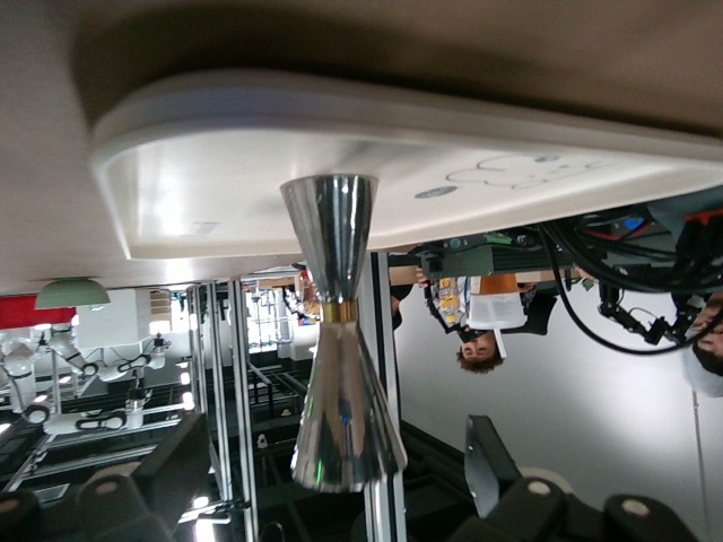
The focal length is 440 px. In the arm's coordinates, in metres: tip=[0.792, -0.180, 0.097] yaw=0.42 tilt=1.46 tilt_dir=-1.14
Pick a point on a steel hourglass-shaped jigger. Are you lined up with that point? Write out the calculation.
Steel hourglass-shaped jigger: at (338, 328)
Where the gripper would land, going straight down: (336, 427)
Gap right in the image ~ 0.004 m
Gap up in the image ~ -0.009 m, ignoring height (the point only appears above the landing spot because of the viewpoint)
Image right, in the arm's axes = (cos(yaw), sin(yaw)) = (cos(0.42), sin(0.42)) = (0.913, 0.408)
Image up, in the arm's axes = (-sin(yaw), cos(yaw)) = (-0.408, 0.913)
Move = gap right * image right + gap up * image up = 0.004 * (0.913, 0.408) + (-0.009) * (-0.408, 0.913) = (0.007, -0.007) m
Target = tip + move = (0.792, -0.180) + (0.007, -0.007) = (0.799, -0.187) m
Length of the move = sqrt(0.007**2 + (-0.007)**2) = 0.010 m
Lined up (within 0.02 m)? 0.010 < 0.02, so yes
